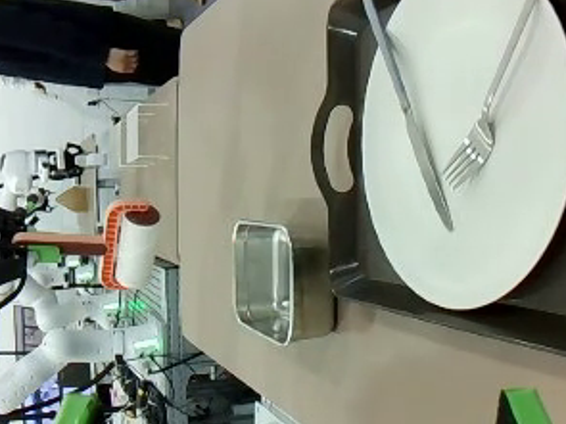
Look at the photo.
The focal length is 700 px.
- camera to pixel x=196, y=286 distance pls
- 123.2 centimetres or so.
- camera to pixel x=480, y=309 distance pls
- 49.0 centimetres or so.
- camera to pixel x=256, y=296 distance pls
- 86.3 centimetres or so.
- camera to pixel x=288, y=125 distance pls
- 83.8 centimetres or so.
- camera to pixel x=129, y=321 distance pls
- 280.1 centimetres or so.
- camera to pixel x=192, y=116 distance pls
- 123.8 centimetres or so.
